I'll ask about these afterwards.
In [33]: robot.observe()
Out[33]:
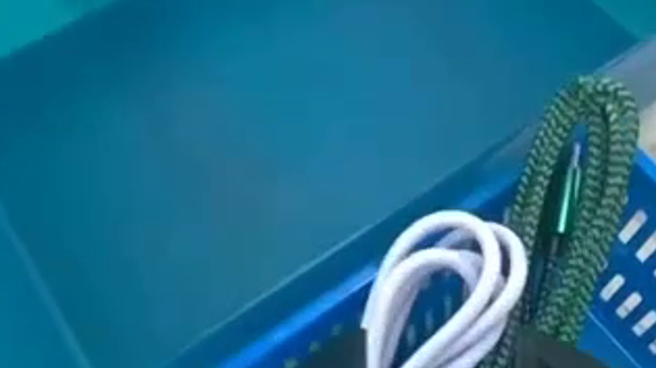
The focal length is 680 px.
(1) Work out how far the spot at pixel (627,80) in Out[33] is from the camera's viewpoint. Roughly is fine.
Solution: About 19 centimetres.
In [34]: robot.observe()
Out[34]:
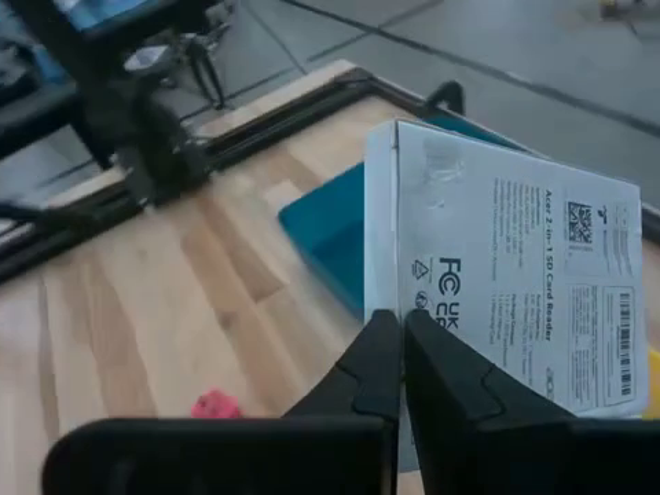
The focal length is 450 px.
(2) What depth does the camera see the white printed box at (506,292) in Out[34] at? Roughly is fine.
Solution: The white printed box at (506,292) in Out[34] sits about 12 centimetres away.
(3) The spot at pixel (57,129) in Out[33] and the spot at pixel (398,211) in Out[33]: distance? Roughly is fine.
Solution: Looks like 16 centimetres.
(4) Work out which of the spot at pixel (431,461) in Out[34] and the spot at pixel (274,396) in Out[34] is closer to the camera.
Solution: The spot at pixel (431,461) in Out[34] is closer to the camera.
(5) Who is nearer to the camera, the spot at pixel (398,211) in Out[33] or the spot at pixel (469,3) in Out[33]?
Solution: The nearer one is the spot at pixel (398,211) in Out[33].
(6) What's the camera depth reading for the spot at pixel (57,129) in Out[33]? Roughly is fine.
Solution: I'd estimate 26 centimetres.
